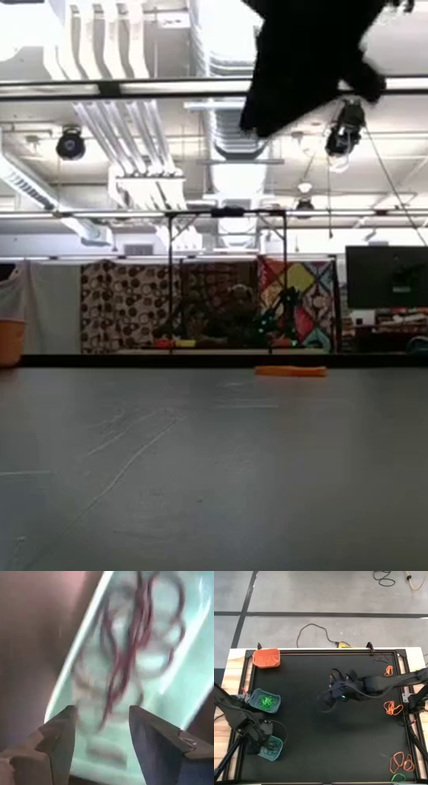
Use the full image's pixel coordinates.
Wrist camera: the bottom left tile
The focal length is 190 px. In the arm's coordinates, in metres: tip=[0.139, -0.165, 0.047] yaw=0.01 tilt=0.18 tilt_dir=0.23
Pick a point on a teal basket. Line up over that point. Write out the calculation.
Teal basket: at (191, 684)
Going straight down, the gripper lands at: (86, 683)
Gap right in the image: about 0.089 m
Gap up in the image: about -0.002 m
Image right, in the arm's axes = (cos(yaw), sin(yaw)) = (cos(0.01), sin(0.01)) = (1.000, 0.010)
Image up, in the arm's axes = (-sin(yaw), cos(yaw)) = (-0.010, 1.000)
Move = gap right * image right + gap up * image up = 0.089 * (1.000, 0.010) + (-0.002) * (-0.010, 1.000) = (0.089, -0.001) m
Goal = tip + move = (0.139, -0.165) + (0.089, -0.001) = (0.228, -0.166) m
Length of the move = sqrt(0.089^2 + (-0.001)^2) = 0.089 m
Lined up before the move (within 0.02 m)? 0.089 >= 0.02, so no
